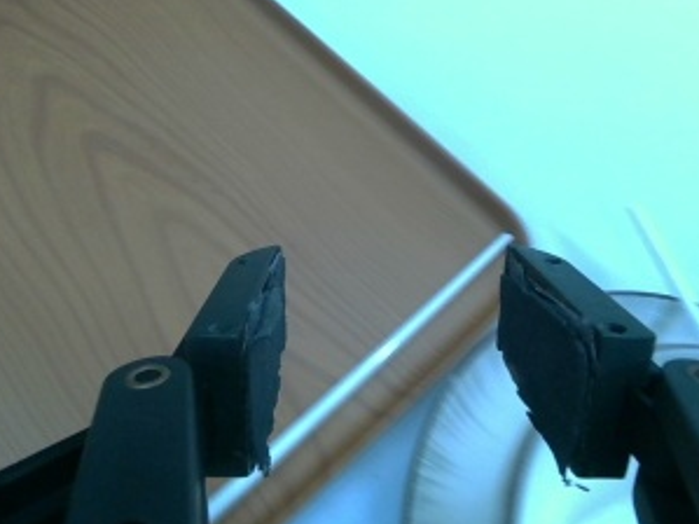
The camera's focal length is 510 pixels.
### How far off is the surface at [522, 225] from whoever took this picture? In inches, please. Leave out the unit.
9.1

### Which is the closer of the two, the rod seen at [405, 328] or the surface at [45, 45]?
rod seen at [405, 328]

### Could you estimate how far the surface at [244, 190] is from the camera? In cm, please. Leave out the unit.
24.4

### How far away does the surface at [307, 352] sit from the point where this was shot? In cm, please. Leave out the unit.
21.4

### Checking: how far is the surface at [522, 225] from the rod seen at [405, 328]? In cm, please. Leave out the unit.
7.2

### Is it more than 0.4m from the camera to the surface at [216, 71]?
no

